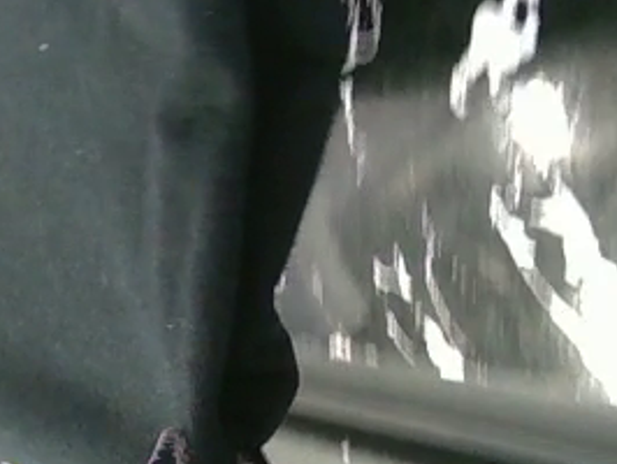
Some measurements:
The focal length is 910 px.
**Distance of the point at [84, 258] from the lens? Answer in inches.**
8.2 inches.

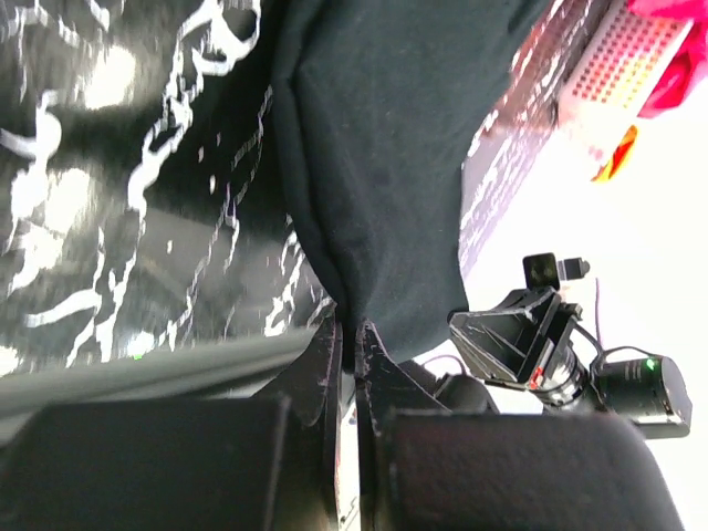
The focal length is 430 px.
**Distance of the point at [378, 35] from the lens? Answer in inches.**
8.3 inches.

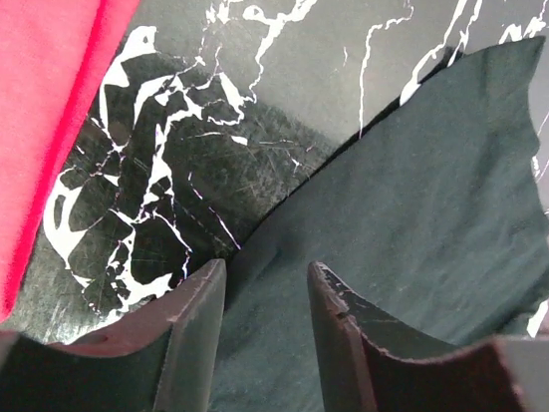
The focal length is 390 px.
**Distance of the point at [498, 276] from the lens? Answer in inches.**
9.4 inches.

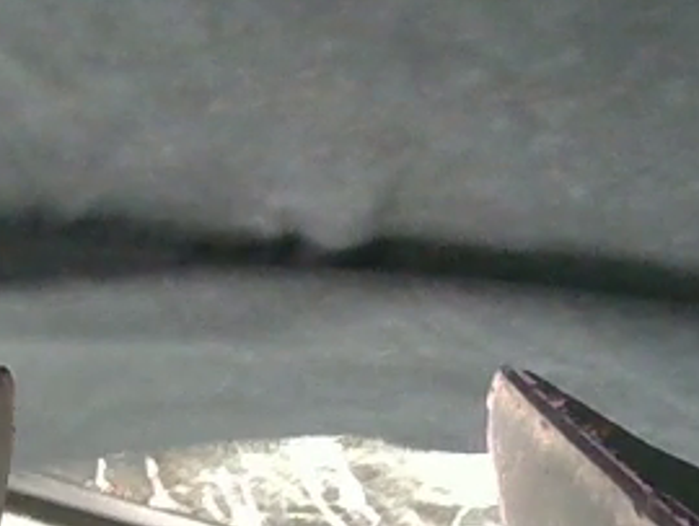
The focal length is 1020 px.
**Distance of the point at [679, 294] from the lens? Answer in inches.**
8.3 inches.

